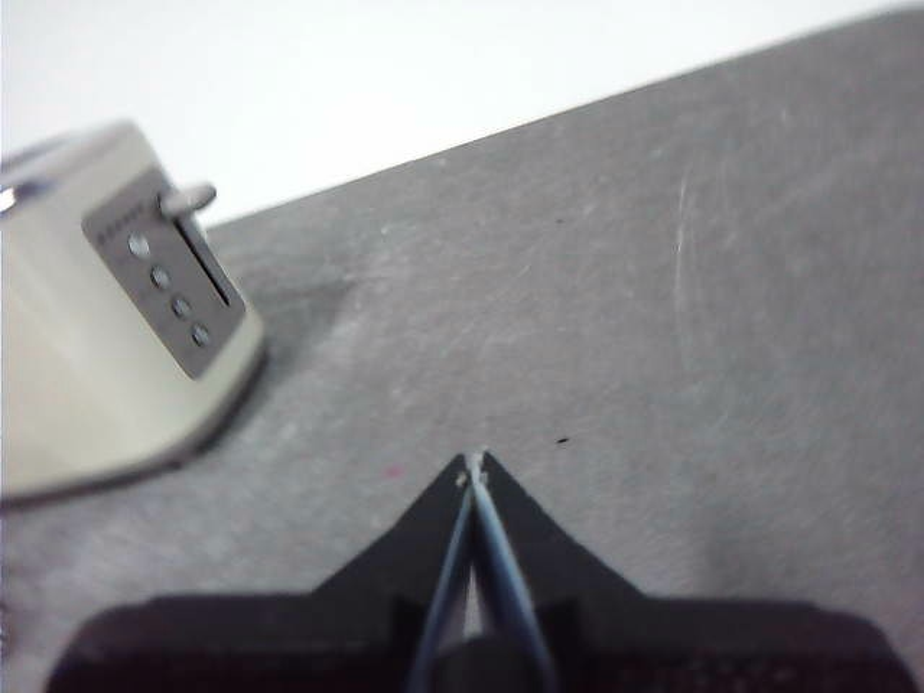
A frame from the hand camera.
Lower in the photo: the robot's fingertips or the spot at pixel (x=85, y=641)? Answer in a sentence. The spot at pixel (x=85, y=641) is lower in the photo.
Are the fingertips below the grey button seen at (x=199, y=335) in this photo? Yes.
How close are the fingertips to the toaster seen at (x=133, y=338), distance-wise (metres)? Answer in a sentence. The toaster seen at (x=133, y=338) lies roughly 0.304 metres from the fingertips.
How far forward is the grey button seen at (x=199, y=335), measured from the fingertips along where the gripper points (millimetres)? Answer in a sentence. Looking down the gripper's axis, the fingertips are behind the grey button seen at (x=199, y=335) by 272 millimetres.
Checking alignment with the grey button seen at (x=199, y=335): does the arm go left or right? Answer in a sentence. To center on the grey button seen at (x=199, y=335), the arm must translate left.
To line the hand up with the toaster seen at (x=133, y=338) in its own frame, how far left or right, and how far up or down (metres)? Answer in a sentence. To center the toaster seen at (x=133, y=338) on the tool axis, the gripper moves 0.188 metres to the left and 0.055 metres down.
